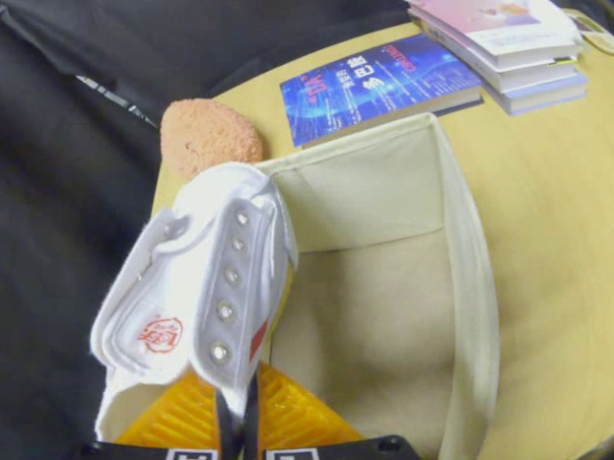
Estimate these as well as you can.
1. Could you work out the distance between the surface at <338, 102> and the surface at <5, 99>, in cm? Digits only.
63.2
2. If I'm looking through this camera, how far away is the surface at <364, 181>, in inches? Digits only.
9.0
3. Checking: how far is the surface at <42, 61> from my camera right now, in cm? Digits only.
44.2
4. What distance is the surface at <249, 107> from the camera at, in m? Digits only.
0.549
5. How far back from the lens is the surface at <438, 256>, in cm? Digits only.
29.2
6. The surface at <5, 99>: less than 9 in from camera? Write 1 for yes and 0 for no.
0
